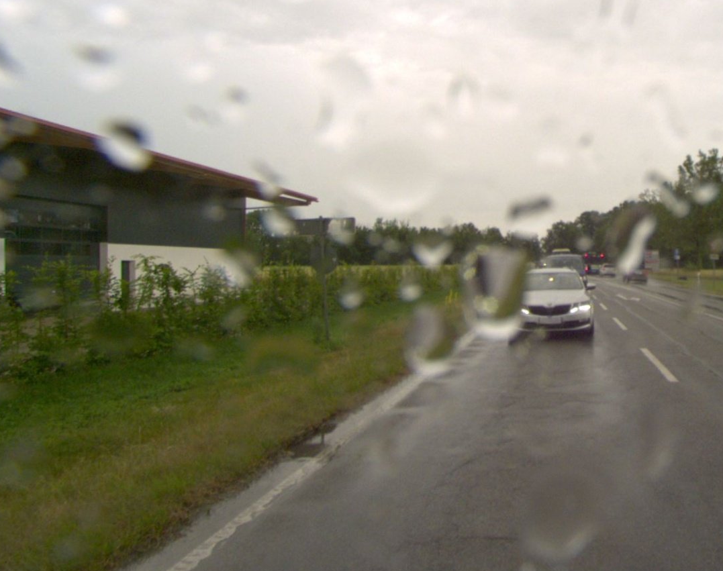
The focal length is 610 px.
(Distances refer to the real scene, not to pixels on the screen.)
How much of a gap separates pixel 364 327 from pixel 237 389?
378 inches

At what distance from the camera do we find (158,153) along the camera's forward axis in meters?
32.7

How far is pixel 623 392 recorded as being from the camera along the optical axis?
716 centimetres

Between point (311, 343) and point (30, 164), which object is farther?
point (30, 164)

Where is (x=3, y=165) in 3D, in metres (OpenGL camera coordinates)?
(-14.22, 5.16, -32.01)

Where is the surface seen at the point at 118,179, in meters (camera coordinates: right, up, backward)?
(-12.04, 5.74, -38.49)

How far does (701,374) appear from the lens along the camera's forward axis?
25.3 feet

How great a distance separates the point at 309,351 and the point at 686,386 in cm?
786

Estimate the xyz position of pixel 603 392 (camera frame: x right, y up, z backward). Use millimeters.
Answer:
(2995, -1358, -7165)

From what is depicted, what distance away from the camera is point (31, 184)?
110 feet

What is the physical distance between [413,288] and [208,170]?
505 inches

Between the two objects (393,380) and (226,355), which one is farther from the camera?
(226,355)

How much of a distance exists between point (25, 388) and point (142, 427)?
2.34 meters

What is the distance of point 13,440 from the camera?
8.67m

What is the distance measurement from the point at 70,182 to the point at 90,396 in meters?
27.7

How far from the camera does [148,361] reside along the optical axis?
501 inches

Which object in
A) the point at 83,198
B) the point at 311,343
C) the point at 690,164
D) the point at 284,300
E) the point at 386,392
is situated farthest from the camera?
the point at 690,164

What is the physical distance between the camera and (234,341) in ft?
49.9

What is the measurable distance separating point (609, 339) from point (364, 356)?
493 cm

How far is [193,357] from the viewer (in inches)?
517

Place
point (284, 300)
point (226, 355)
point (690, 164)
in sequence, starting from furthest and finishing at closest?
point (690, 164) → point (284, 300) → point (226, 355)

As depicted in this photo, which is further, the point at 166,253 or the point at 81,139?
the point at 166,253

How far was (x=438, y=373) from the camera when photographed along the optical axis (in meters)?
9.57
